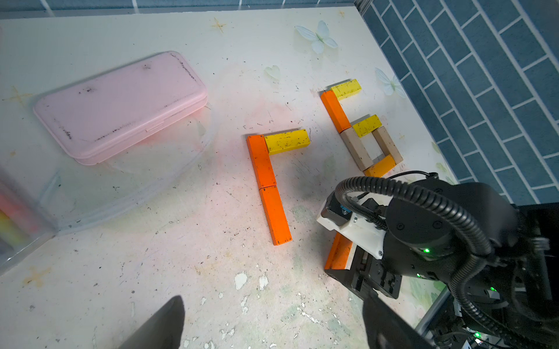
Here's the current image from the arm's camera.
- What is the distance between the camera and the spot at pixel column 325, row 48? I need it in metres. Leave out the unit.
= 0.487
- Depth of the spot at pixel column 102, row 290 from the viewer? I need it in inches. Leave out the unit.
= 9.1
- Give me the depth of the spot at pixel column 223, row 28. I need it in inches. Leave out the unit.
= 15.4
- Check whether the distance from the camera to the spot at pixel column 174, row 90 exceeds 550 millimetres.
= No
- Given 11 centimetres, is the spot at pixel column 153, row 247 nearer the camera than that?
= No
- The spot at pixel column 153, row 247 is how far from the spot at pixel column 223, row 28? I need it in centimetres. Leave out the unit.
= 39.8
